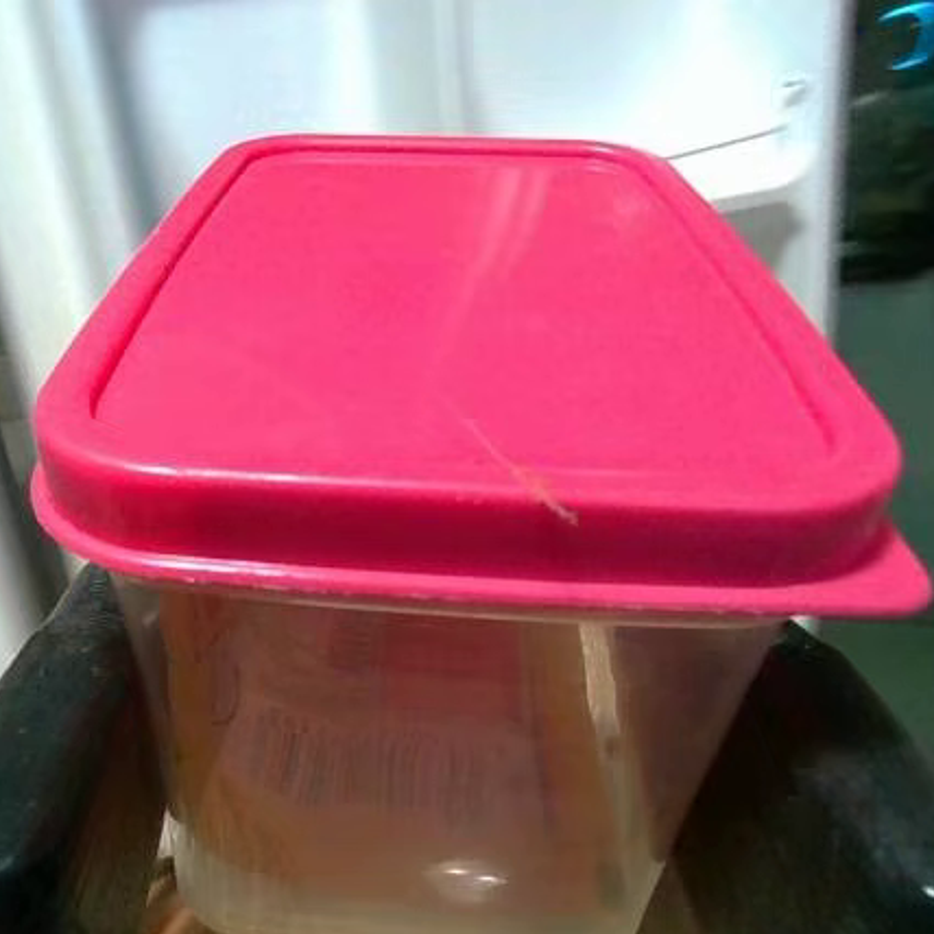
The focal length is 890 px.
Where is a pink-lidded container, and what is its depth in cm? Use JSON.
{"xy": [457, 459], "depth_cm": 5.9}
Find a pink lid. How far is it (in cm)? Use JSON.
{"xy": [413, 369], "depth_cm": 6.9}
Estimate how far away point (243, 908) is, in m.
0.10
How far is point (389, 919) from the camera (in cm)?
9.6
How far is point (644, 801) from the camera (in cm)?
7.7
